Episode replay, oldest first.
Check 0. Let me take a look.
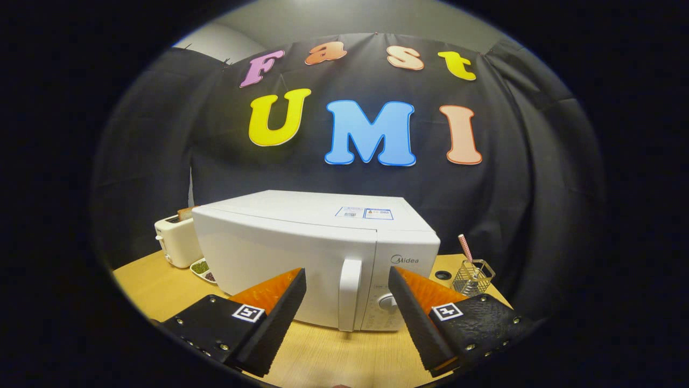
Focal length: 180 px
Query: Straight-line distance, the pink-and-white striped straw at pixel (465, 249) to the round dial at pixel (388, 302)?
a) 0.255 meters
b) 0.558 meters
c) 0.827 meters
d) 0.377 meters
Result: a
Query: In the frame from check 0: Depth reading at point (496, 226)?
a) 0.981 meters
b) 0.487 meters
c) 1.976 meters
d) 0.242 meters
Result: b
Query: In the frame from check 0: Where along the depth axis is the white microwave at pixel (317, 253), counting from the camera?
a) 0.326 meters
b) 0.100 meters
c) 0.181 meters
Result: c
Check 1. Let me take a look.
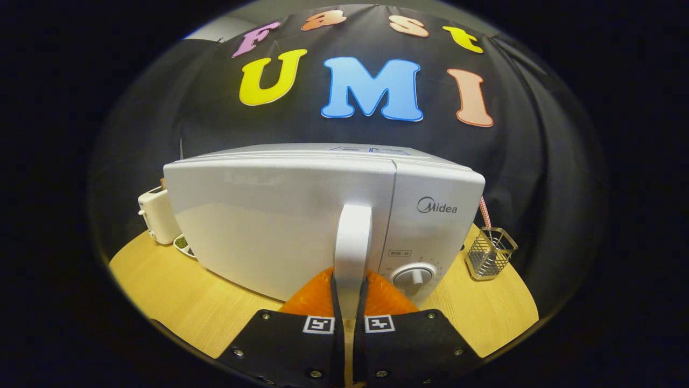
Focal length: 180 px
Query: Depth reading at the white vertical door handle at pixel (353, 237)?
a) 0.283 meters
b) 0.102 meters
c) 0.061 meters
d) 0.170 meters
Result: b
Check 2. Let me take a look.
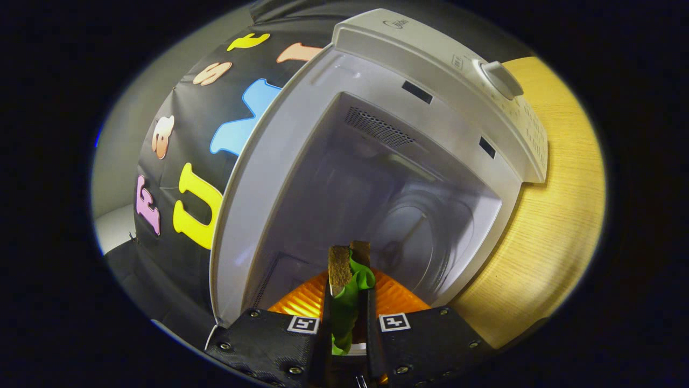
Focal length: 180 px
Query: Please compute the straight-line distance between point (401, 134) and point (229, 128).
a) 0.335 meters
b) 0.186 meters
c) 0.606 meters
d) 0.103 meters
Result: c
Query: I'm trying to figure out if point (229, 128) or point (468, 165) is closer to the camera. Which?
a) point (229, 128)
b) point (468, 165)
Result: b
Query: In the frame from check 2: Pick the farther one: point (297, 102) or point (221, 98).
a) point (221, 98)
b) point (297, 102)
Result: a
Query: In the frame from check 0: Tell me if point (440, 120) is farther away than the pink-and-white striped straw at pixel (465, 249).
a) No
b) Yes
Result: b
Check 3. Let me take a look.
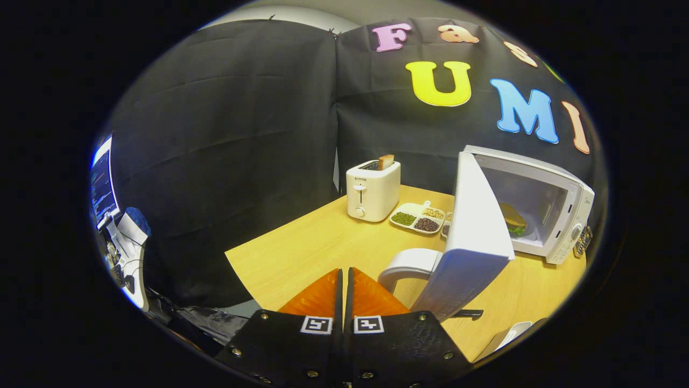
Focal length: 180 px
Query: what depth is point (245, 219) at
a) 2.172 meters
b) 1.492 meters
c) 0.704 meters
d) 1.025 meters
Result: c
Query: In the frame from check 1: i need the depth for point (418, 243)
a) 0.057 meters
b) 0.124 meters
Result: b
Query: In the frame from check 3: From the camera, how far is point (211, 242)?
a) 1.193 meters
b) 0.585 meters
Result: b
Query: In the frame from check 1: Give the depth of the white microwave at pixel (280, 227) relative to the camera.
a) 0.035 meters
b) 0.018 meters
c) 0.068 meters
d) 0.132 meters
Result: d
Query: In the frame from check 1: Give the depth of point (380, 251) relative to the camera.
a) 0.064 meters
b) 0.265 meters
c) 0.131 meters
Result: c
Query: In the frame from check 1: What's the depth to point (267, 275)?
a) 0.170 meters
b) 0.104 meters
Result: a
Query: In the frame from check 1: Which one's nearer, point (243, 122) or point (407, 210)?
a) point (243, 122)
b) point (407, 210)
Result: b
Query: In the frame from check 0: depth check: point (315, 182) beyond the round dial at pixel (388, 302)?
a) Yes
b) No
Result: a
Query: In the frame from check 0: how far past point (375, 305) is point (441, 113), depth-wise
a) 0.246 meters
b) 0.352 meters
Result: b
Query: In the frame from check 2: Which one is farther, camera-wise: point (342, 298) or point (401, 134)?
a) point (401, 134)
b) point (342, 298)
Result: a
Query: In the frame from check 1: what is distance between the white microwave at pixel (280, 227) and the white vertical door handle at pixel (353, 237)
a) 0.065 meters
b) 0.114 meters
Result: a
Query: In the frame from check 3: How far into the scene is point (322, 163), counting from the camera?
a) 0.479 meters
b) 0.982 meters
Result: b
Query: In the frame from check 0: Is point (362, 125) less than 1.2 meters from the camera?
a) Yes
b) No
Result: a
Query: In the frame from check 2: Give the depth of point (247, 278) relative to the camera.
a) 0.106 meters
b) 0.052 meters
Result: a
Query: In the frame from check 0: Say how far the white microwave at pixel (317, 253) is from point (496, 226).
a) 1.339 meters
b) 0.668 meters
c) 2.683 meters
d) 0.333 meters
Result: b
